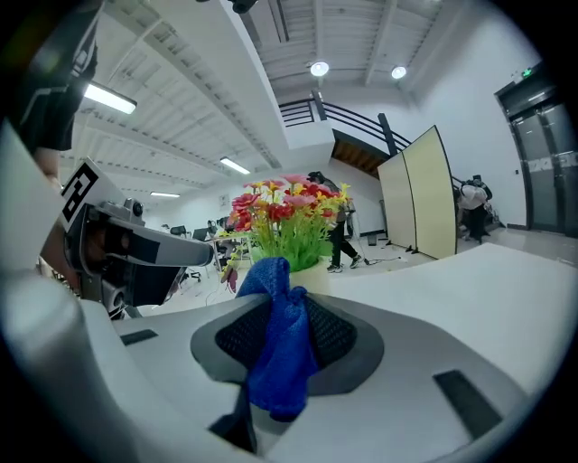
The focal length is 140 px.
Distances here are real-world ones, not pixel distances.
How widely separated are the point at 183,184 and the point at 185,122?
289.0 centimetres

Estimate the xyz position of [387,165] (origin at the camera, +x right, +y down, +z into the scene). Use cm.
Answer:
(204.2, -130.3, 231.9)

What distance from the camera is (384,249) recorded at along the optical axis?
8.443 ft

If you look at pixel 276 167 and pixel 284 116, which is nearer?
pixel 284 116

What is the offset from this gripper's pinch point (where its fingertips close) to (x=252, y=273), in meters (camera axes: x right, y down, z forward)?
(-0.024, -0.015, 0.002)

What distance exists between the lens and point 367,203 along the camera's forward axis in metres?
3.967

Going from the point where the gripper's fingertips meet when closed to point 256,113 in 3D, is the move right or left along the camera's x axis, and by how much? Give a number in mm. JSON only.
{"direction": "left", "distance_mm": 484}

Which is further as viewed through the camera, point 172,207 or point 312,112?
point 172,207

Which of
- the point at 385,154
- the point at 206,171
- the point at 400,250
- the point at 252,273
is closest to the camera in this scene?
the point at 252,273

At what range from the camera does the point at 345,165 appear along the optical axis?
13.192ft

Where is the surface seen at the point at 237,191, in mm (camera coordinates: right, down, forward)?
(-1897, -1326, 4670)

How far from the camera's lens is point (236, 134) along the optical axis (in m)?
2.536

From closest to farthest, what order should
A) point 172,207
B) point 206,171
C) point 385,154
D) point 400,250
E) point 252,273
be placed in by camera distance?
point 252,273, point 400,250, point 385,154, point 206,171, point 172,207

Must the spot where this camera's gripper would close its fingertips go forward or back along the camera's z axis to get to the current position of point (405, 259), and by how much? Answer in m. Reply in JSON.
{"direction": "forward", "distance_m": 1.721}

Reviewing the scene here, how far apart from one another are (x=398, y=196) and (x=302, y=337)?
311.2 centimetres

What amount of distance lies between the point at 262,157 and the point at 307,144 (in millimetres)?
1392

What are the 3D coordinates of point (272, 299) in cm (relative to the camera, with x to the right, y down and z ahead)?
(-1.3, 5.4, 9.5)

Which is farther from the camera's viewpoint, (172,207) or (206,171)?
(172,207)

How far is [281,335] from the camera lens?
8.5 centimetres

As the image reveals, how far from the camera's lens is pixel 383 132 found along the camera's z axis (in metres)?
2.611

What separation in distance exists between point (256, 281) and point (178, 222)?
632.9 cm

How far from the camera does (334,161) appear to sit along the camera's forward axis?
160.16 inches

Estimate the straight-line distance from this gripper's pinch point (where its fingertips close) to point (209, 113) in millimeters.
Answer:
2950

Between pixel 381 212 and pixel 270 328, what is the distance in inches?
192.45

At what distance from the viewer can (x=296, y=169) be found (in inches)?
167.65

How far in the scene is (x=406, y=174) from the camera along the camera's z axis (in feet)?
6.063

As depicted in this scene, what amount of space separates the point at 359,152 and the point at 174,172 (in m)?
5.394
